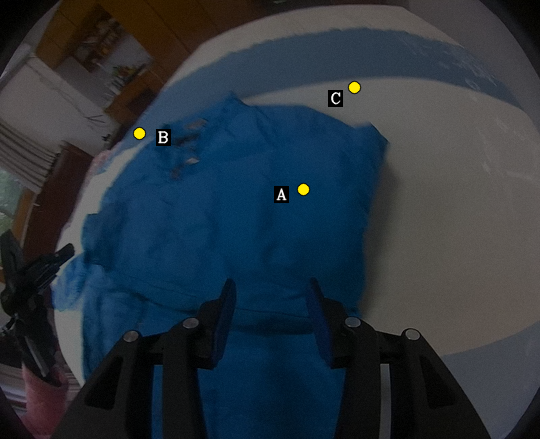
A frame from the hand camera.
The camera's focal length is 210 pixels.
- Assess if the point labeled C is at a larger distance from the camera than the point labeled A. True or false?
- true
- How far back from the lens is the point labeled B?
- ~41.0 cm
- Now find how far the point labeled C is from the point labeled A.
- ~17.6 cm
